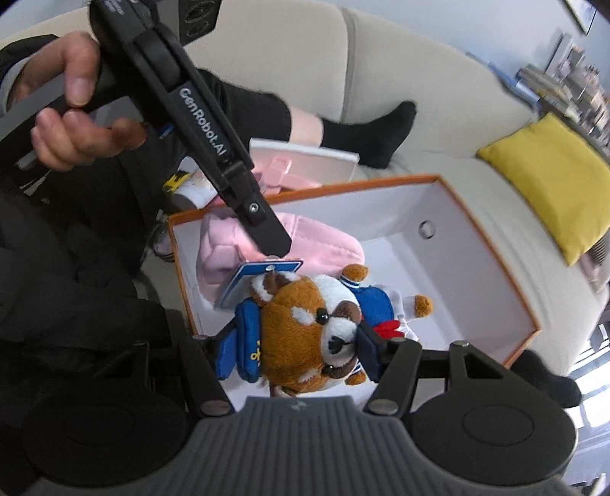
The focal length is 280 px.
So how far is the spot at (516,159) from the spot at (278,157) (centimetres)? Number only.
65.6
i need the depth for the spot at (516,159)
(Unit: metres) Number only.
0.576
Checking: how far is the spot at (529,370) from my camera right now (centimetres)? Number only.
28.9
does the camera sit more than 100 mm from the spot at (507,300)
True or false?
True.
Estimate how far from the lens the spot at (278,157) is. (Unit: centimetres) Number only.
36.6
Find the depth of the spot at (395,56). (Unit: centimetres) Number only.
43.8
